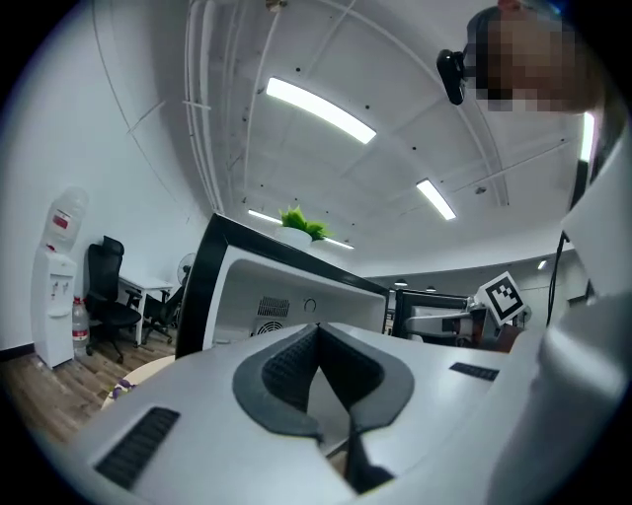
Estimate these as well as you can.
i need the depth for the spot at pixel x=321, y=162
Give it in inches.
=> Somewhere near 117.6 in.
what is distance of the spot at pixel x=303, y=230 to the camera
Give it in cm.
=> Depth: 38.7 cm.
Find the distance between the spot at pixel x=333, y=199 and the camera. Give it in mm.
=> Close to 4187 mm.
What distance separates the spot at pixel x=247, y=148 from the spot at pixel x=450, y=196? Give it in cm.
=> 433.3 cm
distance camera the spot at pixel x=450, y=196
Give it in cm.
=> Somewhere near 266.9 cm.
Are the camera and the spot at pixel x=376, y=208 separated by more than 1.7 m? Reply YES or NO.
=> YES
